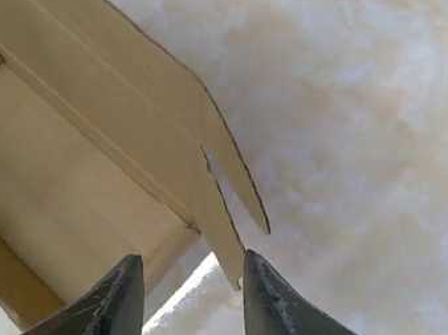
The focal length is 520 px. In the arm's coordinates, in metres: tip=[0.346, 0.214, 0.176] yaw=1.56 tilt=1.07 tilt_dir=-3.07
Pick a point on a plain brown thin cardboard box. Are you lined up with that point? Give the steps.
Plain brown thin cardboard box: pixel (45, 138)
Where the gripper would land if it went straight down: (237, 281)
Error right in the picture ≈ -0.124 m
Error up in the picture ≈ 0.092 m
Picture right, in the arm's axes = (cos(yaw), sin(yaw)) = (cos(1.56), sin(1.56)) = (0.011, 1.000)
Picture up, in the arm's axes = (-sin(yaw), cos(yaw)) = (-1.000, 0.011)
Move = error right · picture right + error up · picture up = -0.124 · (0.011, 1.000) + 0.092 · (-1.000, 0.011) = (-0.093, -0.123) m
New position = tip + move = (0.346, 0.214) + (-0.093, -0.123) = (0.253, 0.091) m
Distance to move = √((-0.093)² + (-0.123)²) = 0.154 m
Lined up (within 0.02 m)? 0.154 ≥ 0.02, so no
